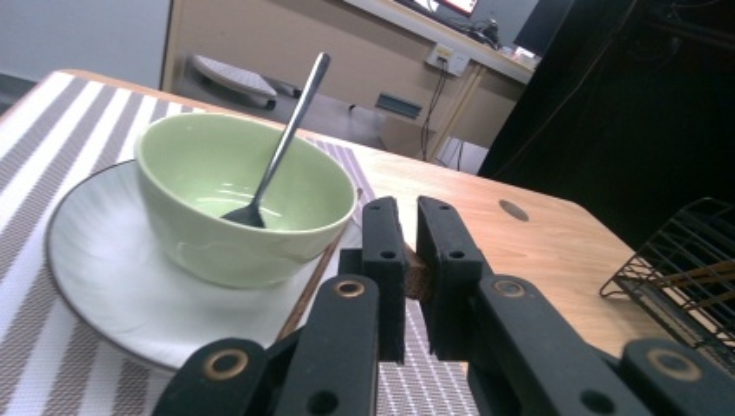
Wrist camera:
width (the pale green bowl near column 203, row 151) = 3.8 inches.
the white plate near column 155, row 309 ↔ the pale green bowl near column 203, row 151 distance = 3.9 inches.
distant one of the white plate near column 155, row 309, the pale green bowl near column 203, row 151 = The pale green bowl.
